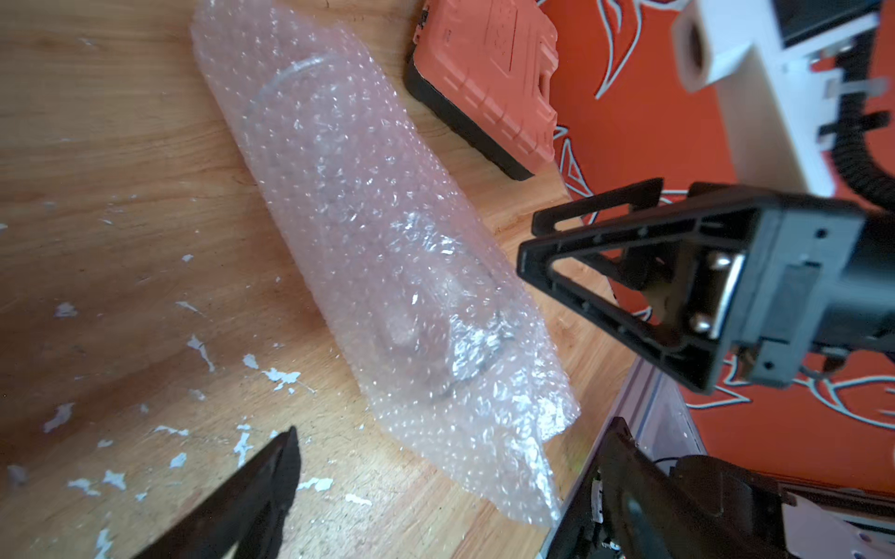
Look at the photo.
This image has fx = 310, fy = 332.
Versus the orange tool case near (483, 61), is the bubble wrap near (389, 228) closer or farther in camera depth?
closer

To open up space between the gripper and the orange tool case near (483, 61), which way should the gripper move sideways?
left

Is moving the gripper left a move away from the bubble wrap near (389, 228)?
no

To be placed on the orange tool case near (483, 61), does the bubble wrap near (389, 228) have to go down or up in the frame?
up

